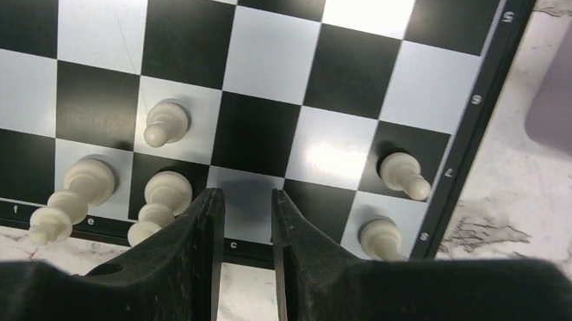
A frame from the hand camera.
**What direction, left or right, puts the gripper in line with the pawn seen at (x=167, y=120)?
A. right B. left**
B

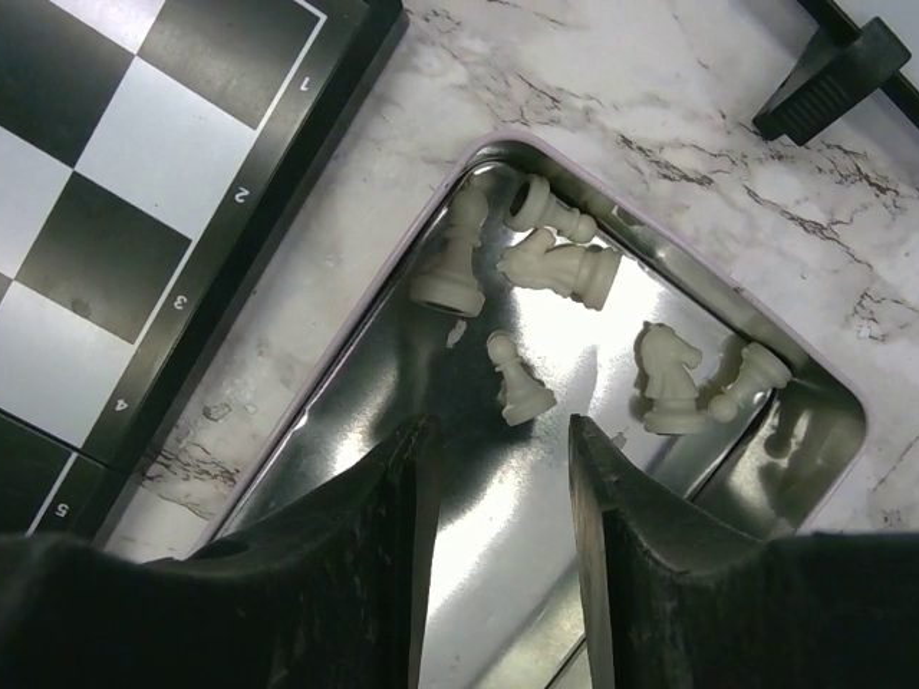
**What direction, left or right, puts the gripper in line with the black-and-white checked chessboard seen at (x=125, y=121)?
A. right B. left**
B

